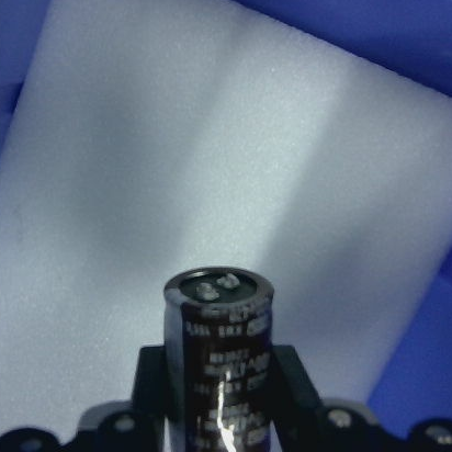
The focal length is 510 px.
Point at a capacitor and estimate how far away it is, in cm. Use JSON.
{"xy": [218, 306], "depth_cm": 12.6}
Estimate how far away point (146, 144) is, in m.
0.214
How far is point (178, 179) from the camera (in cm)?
21.8
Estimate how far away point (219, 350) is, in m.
0.125
